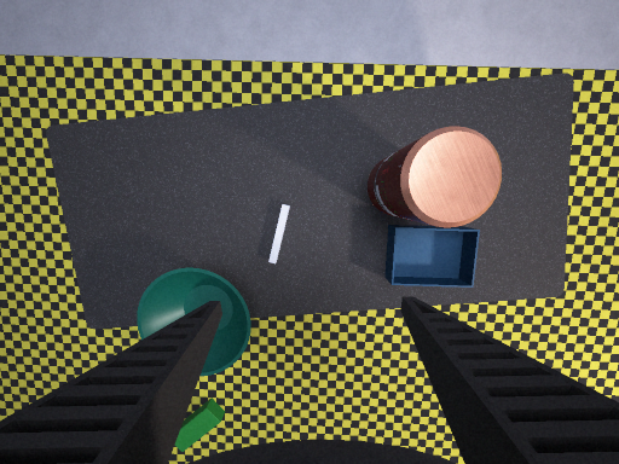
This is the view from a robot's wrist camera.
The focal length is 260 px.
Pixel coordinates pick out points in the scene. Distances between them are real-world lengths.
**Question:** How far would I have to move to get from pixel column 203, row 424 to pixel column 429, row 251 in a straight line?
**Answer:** ~14 inches

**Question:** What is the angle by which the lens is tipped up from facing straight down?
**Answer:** ~8 deg

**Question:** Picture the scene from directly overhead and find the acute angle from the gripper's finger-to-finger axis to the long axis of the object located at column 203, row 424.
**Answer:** ~40 deg

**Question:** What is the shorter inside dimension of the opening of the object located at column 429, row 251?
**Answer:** ~2 inches

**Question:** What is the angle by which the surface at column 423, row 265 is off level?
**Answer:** ~0 deg

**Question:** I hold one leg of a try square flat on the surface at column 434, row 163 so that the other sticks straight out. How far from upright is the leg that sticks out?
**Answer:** ~0 deg

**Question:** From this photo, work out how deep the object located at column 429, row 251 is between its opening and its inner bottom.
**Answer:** ~1 inch

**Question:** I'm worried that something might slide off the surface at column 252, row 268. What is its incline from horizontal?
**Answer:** ~0 deg

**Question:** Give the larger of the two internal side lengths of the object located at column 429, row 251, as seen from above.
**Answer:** ~3 inches

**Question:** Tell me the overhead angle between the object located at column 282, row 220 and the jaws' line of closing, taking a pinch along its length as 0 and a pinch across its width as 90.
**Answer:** ~74 deg

